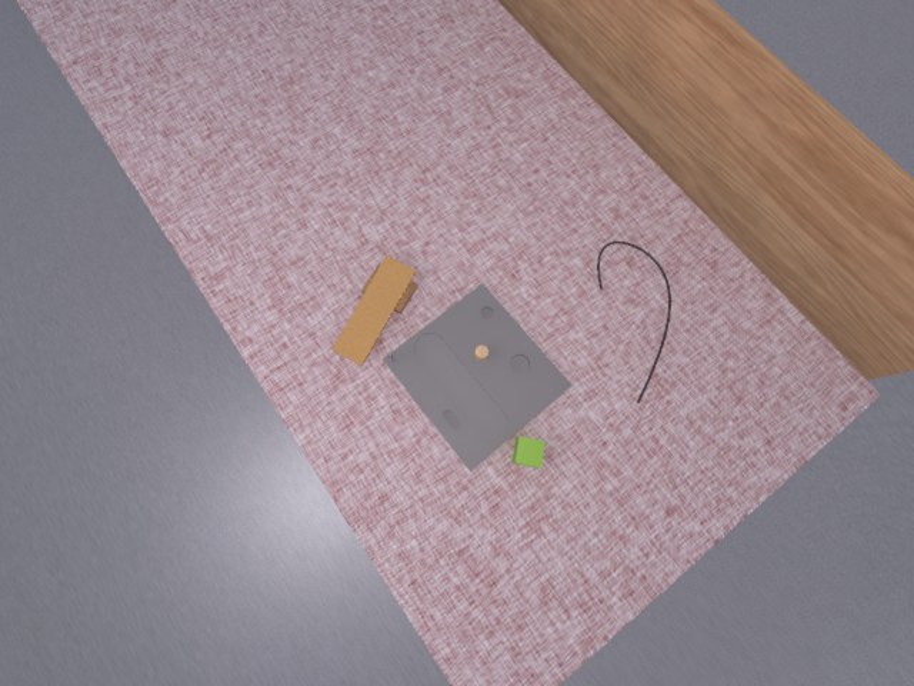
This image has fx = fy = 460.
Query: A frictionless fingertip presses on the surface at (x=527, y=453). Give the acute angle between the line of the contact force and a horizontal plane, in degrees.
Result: approximately 90 deg
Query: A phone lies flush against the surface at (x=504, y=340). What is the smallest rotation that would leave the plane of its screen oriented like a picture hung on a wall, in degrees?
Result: approximately 90 deg
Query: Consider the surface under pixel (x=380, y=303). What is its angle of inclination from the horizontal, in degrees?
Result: approximately 8 deg
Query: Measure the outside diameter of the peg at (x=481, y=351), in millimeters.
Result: approximately 17mm
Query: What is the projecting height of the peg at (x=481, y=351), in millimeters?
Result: approximately 22mm
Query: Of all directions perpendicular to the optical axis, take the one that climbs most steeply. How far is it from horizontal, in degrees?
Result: approximately 15 deg
